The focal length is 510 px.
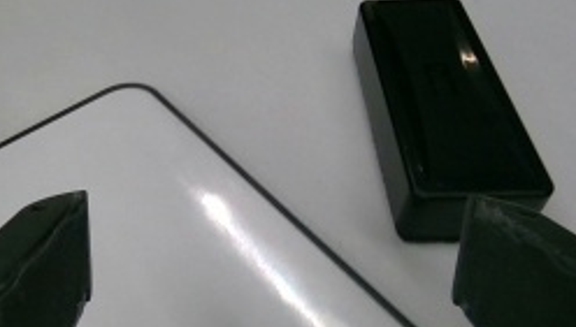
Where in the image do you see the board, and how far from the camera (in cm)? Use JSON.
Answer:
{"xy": [138, 253], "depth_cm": 18.5}

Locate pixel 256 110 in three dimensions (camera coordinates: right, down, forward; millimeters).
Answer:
(-16, -25, 244)

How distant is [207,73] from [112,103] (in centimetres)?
5.2

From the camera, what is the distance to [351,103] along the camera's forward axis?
0.25 metres

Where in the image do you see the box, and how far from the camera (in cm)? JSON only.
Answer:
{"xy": [444, 114], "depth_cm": 20.4}

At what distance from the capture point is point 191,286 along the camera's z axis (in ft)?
0.58

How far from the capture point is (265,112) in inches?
9.53

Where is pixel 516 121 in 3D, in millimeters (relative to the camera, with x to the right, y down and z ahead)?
(85, -15, 203)

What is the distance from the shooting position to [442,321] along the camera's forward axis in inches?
6.95

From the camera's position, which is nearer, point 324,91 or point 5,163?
point 5,163

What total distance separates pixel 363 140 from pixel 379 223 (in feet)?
0.15

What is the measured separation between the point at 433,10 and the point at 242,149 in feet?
0.36

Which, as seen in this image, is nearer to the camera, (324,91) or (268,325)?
(268,325)

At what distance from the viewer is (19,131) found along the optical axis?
0.23 m

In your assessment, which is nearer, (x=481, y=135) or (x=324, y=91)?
(x=481, y=135)

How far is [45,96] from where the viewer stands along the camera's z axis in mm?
247

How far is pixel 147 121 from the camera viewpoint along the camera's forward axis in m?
0.23

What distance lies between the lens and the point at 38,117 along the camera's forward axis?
0.24 metres

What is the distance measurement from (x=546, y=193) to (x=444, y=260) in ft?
0.13
